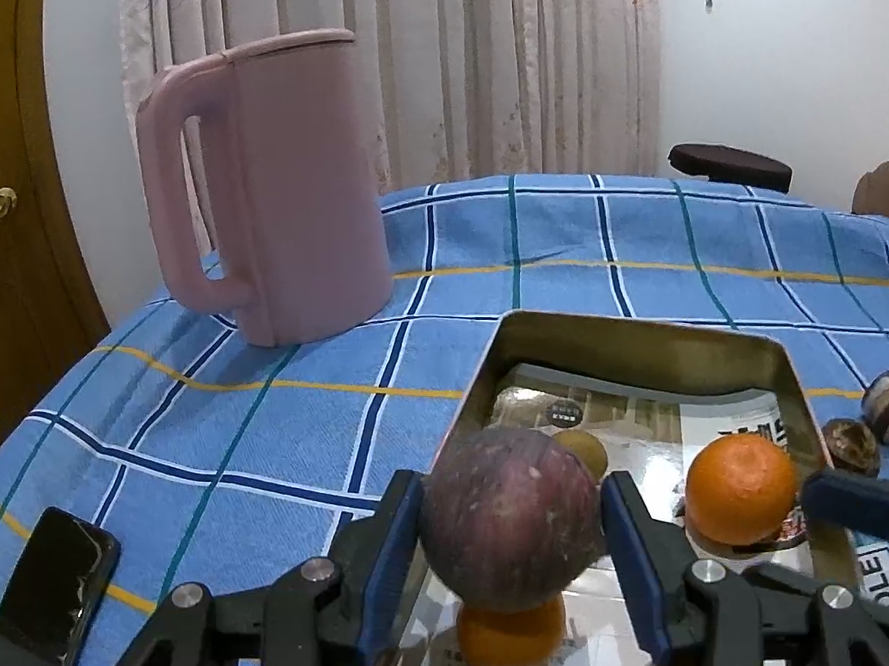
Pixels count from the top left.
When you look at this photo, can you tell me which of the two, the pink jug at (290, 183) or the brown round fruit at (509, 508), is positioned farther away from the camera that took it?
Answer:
The pink jug
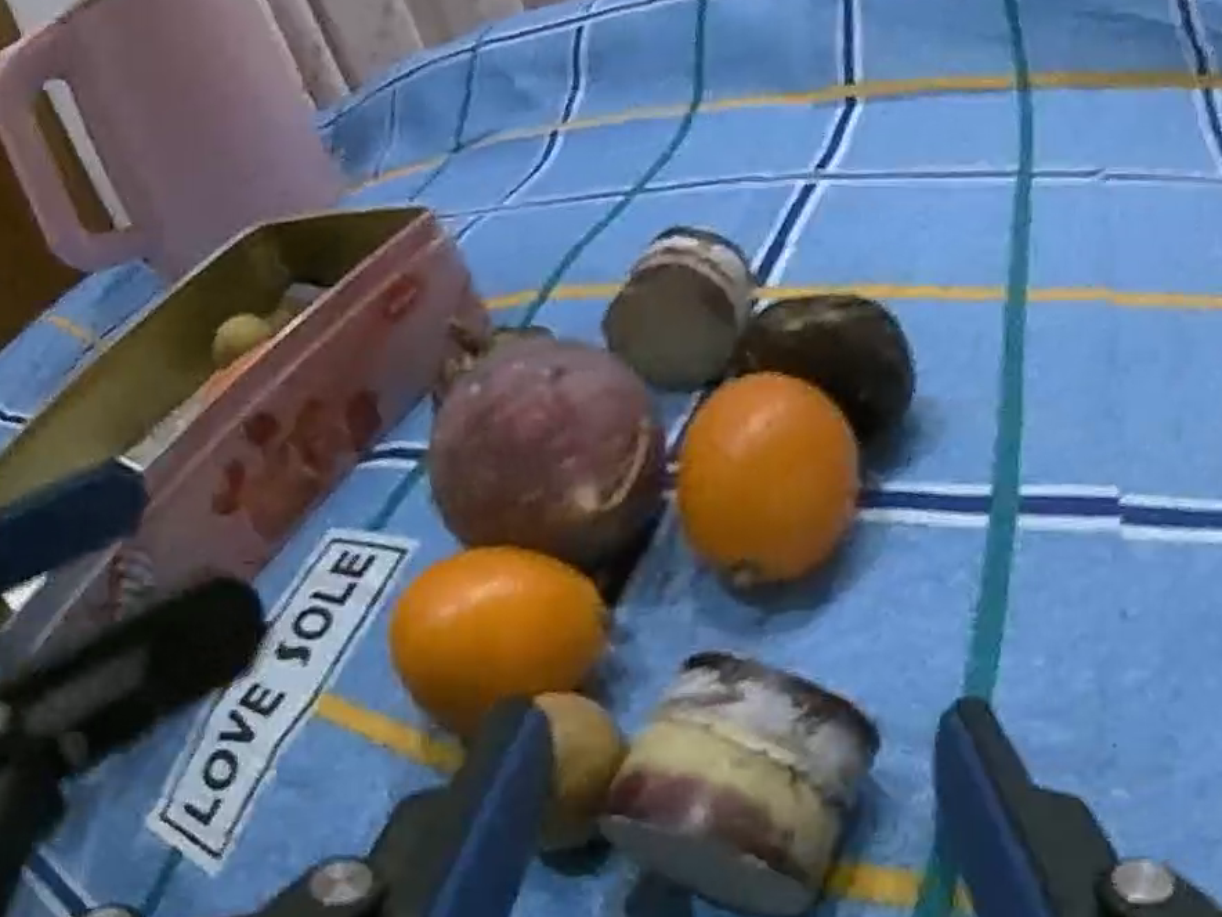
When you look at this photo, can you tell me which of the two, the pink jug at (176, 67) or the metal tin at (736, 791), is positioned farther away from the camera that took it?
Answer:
The pink jug
